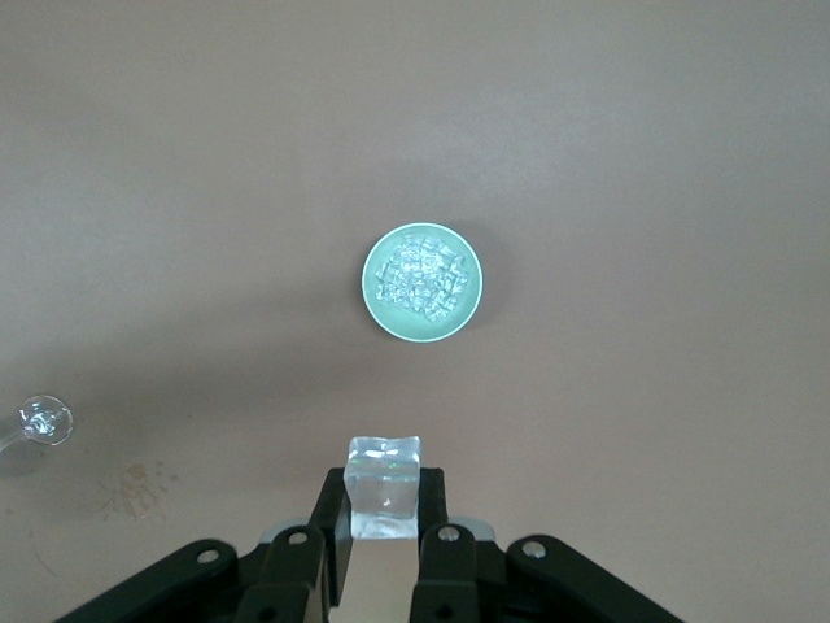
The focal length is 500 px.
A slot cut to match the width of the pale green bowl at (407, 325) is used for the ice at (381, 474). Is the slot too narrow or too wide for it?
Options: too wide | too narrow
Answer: too wide
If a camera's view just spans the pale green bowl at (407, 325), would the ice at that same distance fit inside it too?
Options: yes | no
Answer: yes
